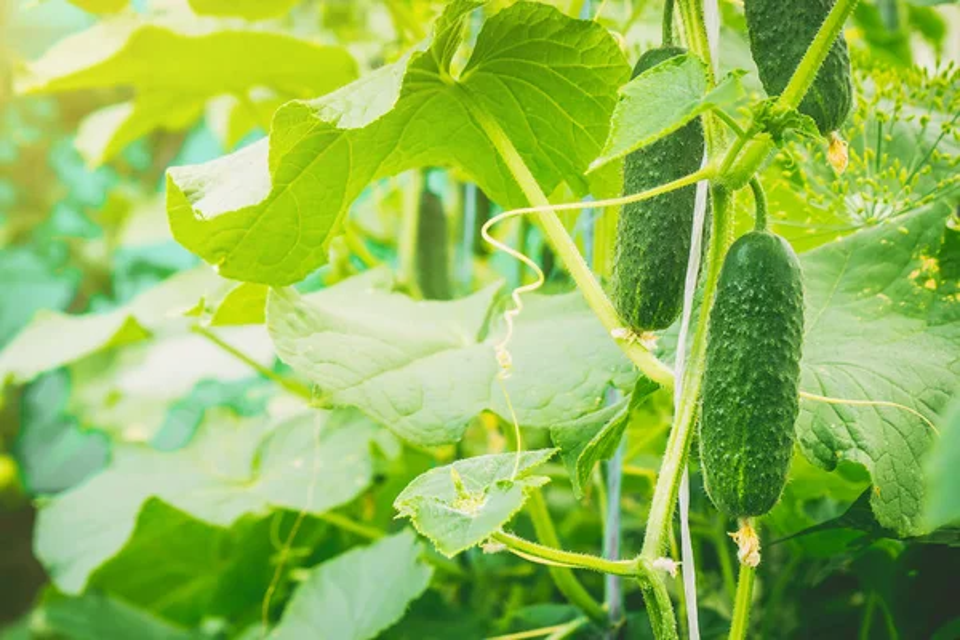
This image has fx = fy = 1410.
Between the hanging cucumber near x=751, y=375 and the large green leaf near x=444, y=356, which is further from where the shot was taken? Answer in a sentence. The more distant is the large green leaf.
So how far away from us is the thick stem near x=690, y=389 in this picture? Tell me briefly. Somewhere near 511 mm.
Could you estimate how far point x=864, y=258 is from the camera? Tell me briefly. Estimated at 646 mm.
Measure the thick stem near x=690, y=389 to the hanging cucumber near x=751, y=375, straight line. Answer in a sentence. They're about 46 mm apart.
